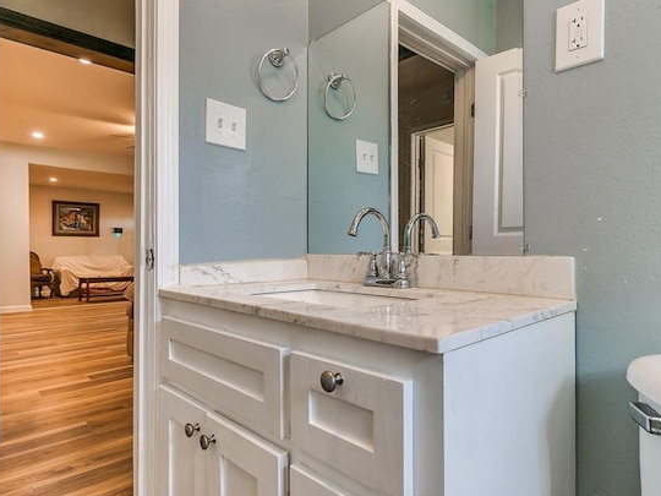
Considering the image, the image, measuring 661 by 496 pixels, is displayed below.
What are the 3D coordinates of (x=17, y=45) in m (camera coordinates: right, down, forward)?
(-2.24, -1.45, 2.92)

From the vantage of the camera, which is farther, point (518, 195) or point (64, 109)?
point (64, 109)

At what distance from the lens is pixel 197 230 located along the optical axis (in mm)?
1182

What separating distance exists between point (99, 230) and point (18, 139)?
10.1 ft

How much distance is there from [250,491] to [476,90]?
1075mm

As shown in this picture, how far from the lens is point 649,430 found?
23.1 inches

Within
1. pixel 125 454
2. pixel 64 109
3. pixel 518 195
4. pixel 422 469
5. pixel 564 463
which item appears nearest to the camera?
pixel 422 469

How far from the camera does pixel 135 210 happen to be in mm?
1188

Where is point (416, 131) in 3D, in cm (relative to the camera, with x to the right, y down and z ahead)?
(27, -37, 126)

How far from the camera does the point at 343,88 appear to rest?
1.46 meters

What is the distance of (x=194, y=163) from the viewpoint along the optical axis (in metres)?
1.18

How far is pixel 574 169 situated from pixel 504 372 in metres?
0.51

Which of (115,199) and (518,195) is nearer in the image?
(518,195)

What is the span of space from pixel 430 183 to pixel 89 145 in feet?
20.3

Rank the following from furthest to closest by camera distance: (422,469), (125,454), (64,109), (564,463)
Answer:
(64,109), (125,454), (564,463), (422,469)

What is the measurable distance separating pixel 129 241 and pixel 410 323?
9.28 metres

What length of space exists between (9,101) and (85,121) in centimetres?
74

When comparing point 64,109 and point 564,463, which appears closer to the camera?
point 564,463

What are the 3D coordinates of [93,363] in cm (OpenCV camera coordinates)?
(-178, 87, 309)

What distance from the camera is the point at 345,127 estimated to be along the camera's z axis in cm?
145

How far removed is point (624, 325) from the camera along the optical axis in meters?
0.78

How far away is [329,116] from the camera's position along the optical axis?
1476mm

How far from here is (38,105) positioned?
4252 millimetres
